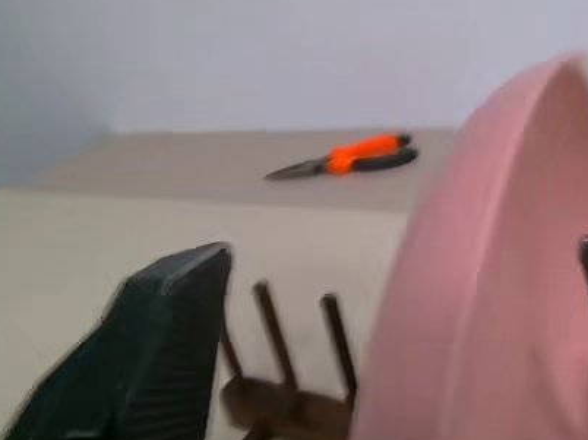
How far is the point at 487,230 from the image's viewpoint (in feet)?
0.297

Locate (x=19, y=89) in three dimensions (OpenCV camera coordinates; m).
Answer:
(-0.416, -0.199, 0.925)

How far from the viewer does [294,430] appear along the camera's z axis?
0.286 meters

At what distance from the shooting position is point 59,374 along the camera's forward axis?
2.65 inches

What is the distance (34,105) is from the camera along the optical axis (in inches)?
36.51

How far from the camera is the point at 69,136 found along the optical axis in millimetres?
926

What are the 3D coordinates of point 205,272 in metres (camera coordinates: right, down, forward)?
(-0.013, 0.008, 0.090)

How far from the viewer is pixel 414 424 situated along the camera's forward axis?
8.1cm

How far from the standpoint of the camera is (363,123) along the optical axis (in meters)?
0.674

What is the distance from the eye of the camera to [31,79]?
907 mm

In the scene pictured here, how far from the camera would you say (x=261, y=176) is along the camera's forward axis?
2.112ft

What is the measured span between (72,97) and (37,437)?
905 mm

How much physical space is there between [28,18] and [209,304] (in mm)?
905

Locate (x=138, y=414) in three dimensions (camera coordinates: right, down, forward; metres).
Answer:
(-0.017, 0.021, 0.064)
